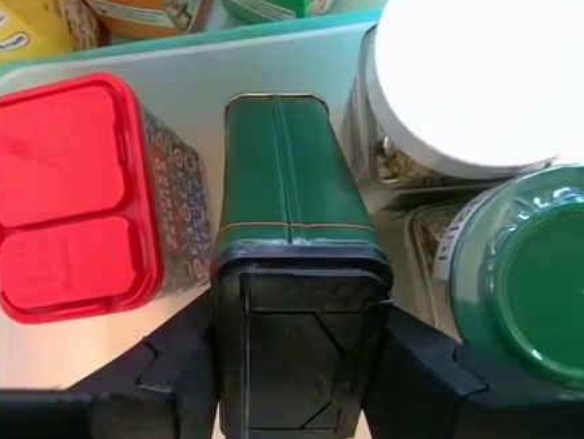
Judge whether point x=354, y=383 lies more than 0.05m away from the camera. yes
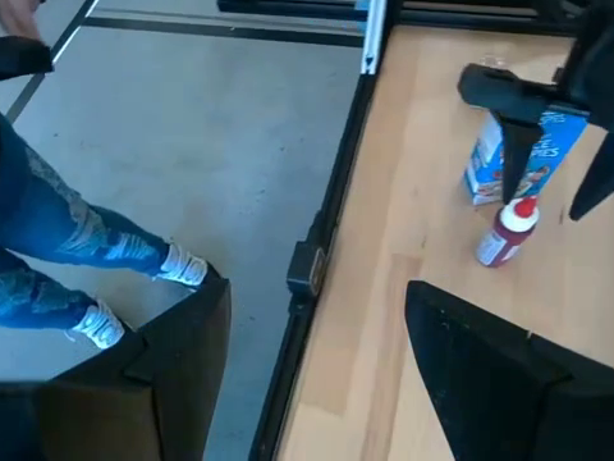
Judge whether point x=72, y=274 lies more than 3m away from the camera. no
